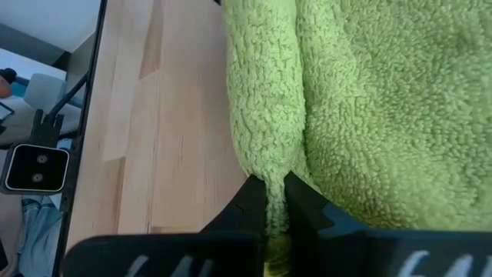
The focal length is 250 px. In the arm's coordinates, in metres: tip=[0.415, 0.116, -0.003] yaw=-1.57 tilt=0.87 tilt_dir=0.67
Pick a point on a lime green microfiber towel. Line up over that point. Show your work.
Lime green microfiber towel: at (359, 74)
Where the gripper would land: (281, 183)
Gap right in the image ≈ 0.039 m
Gap up in the image ≈ 0.047 m
Image right, in the arm's axes = (cos(yaw), sin(yaw)) = (cos(-1.57), sin(-1.57)) = (0.001, -1.000)
Image up, in the arm's axes = (-sin(yaw), cos(yaw)) = (1.000, 0.001)
Move = gap right · image right + gap up · image up = 0.039 · (0.001, -1.000) + 0.047 · (1.000, 0.001) = (0.047, -0.039) m
Target = tip + move = (0.415, 0.116) + (0.047, -0.039) = (0.462, 0.077) m
Distance to move = √(0.047² + (-0.039)²) = 0.061 m
Lined up before moving (within 0.02 m)? 0.061 ≥ 0.02, so no
